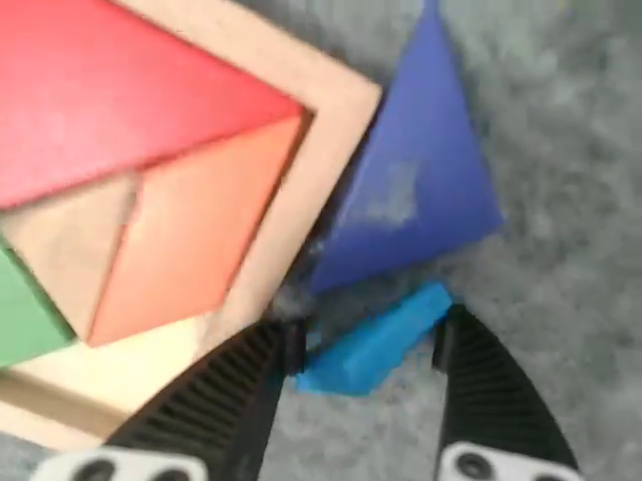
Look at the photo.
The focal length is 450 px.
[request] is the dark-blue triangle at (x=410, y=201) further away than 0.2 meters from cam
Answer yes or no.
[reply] No.
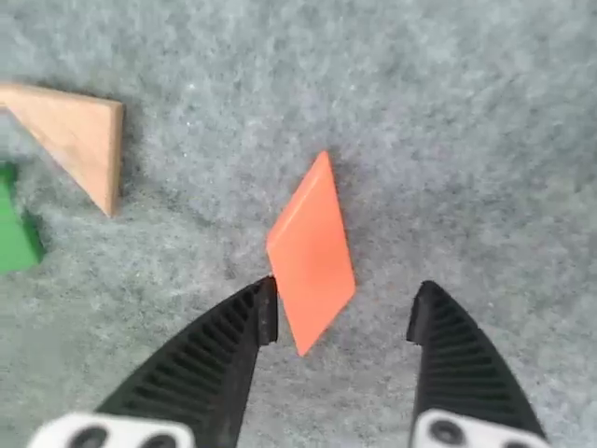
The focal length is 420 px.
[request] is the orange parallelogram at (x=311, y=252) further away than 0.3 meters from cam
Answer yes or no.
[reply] No.
